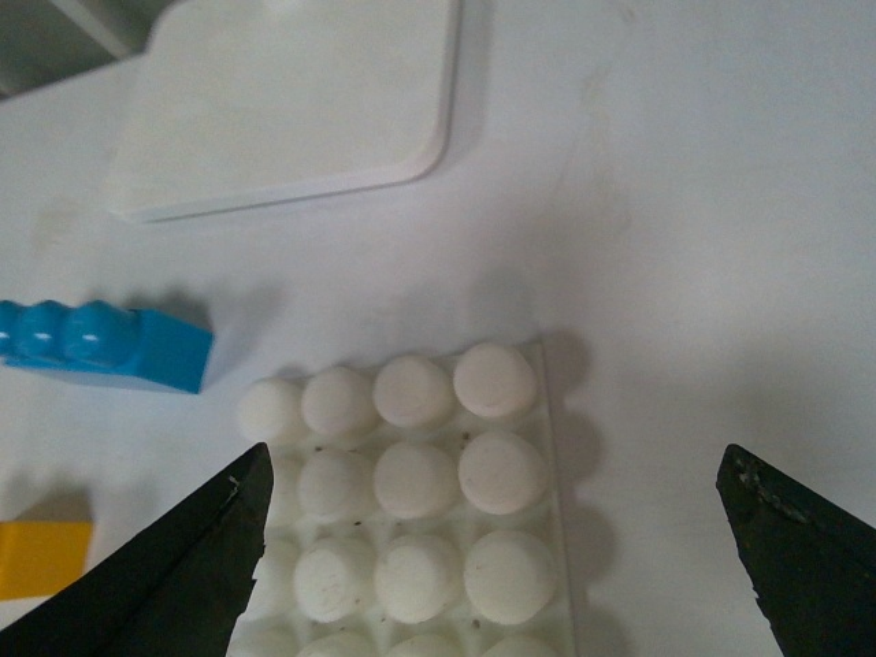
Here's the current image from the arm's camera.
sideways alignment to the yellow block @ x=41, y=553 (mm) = 181 left
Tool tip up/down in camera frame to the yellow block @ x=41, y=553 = down
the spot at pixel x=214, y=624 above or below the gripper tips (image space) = below
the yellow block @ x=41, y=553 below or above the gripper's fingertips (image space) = below
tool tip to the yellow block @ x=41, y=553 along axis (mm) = 80
